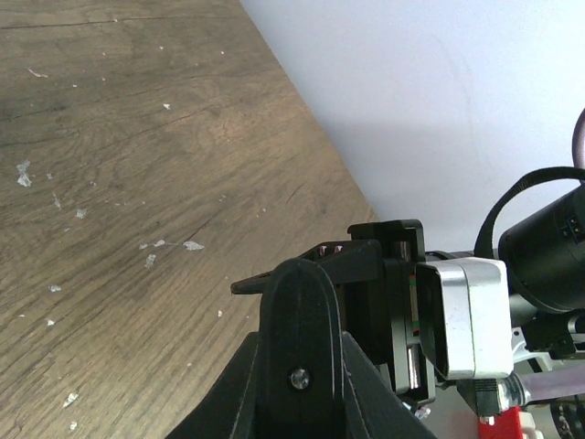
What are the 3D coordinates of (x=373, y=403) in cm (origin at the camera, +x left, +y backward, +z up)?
(-1.4, -6.5, -3.3)

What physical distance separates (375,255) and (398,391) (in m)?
0.072

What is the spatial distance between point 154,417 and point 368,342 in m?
0.181

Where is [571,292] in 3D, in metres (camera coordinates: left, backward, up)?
(-0.145, -0.186, -0.036)

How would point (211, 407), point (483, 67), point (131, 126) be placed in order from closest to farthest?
1. point (211, 407)
2. point (131, 126)
3. point (483, 67)

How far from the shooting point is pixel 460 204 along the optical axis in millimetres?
713

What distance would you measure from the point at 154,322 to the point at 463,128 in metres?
0.600

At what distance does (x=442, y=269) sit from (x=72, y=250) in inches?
10.37

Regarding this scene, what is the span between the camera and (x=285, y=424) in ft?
0.226

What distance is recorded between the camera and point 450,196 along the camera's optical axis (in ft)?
2.338

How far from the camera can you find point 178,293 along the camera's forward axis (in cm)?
32.5

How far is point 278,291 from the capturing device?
80 mm

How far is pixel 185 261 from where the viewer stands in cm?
34.4

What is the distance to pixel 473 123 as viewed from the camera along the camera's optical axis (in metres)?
0.633

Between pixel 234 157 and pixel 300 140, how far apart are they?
0.177m

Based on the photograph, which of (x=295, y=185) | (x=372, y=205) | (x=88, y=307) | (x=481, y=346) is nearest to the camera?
(x=481, y=346)

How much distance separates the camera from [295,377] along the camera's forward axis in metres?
0.072

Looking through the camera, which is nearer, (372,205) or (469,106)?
(469,106)

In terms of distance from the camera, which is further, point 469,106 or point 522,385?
point 469,106

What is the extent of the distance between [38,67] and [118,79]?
2.85 inches

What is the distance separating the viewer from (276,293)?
80mm

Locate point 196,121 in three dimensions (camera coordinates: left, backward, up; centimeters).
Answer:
(12.0, -42.8, 12.1)

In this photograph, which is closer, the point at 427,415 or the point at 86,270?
the point at 86,270
